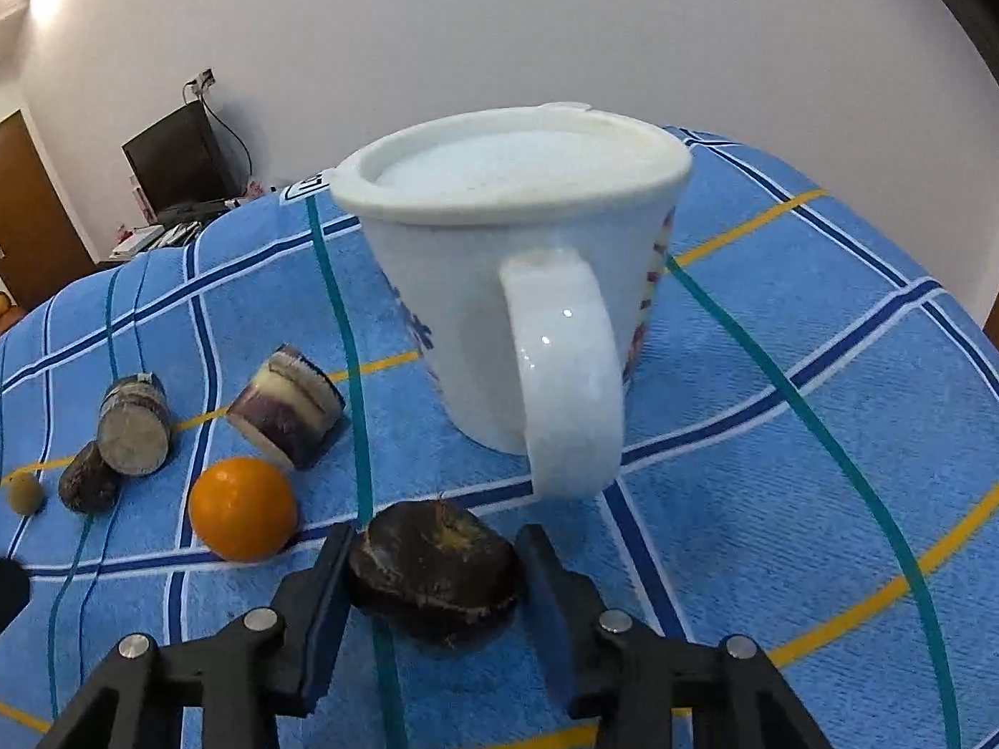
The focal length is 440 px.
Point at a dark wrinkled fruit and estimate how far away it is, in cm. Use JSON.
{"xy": [438, 573], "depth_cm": 9.6}
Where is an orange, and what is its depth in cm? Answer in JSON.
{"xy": [243, 509], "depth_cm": 12.4}
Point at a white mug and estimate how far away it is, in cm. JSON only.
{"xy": [518, 228], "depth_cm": 7.9}
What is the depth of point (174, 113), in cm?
112.5
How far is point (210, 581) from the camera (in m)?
0.135
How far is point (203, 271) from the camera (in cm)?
20.9
